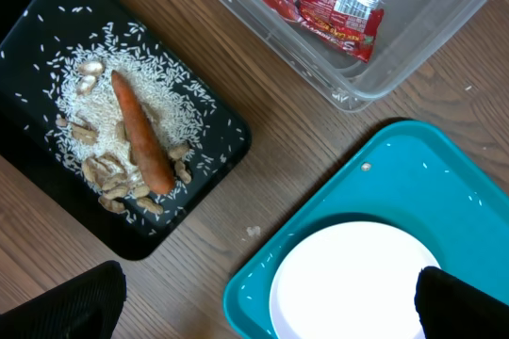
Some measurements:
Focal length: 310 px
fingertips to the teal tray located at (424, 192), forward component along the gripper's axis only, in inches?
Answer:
Still 8.1 inches.
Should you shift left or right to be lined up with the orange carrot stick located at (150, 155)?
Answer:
Left for the orange carrot stick located at (150, 155).
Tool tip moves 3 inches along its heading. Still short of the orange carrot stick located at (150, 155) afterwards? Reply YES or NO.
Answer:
YES
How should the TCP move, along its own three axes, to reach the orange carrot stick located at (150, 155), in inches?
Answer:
The gripper should go 4.7 inches to the left, 1.8 inches down and 8.0 inches forward.
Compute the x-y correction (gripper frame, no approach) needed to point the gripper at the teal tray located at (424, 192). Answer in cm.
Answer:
The alignment correction needed for the teal tray located at (424, 192) in gripper coordinates is 15.9 centimeters to the right and 8.8 centimeters down.
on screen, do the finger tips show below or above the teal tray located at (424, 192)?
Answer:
The finger tips appear below the teal tray located at (424, 192) in the image.
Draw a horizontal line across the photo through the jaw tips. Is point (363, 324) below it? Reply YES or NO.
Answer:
YES.
